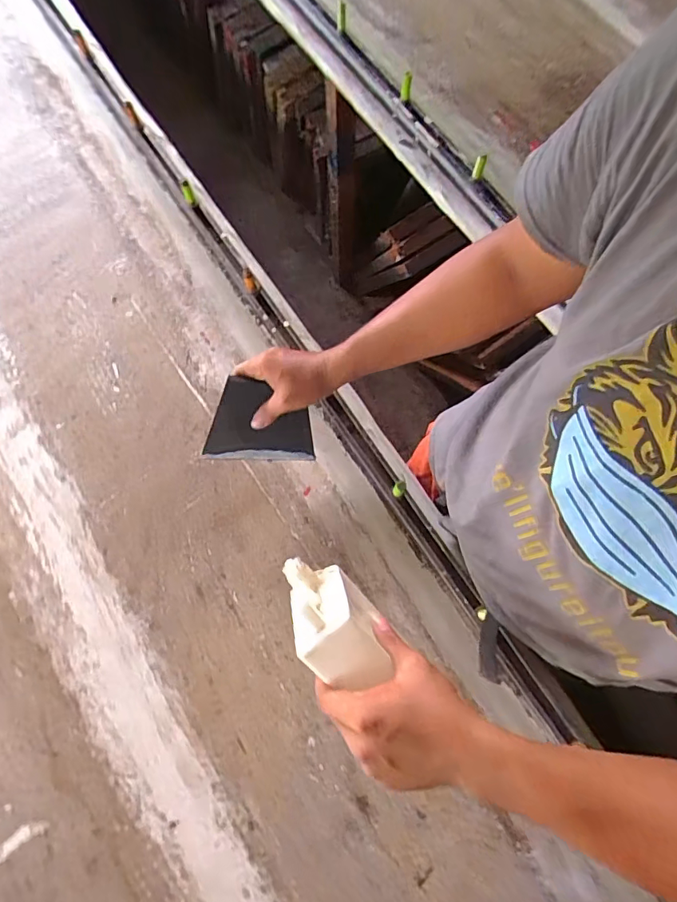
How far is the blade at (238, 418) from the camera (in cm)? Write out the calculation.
Edges: (201, 450), (314, 450)
True size ≈ 14.4 cm
Apparent size = 314 - 201 = 113 px
Focal length ≈ 490 px
Distance = focal length · true size / apparent size = 490 · 14.4 / 113 = 62.4 cm
